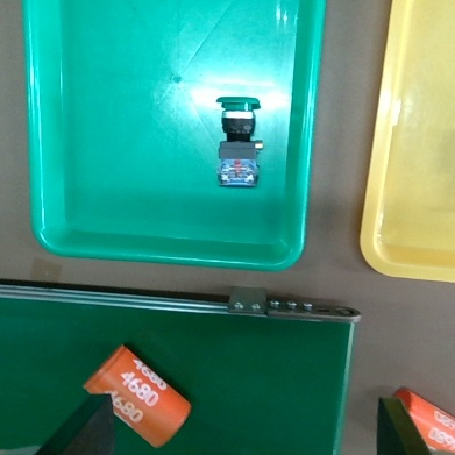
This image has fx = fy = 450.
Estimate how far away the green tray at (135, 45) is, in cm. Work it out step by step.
Real span ≈ 25.0 cm
Edge pixels: (28, 116), (313, 116)
Span in the image = 313 - 28 = 285 px
Depth = focal length * real span / span in the image = 450 * 25.0 / 285 = 39.5 cm
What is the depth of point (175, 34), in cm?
40.1
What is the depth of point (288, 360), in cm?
39.9
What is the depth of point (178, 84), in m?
0.410
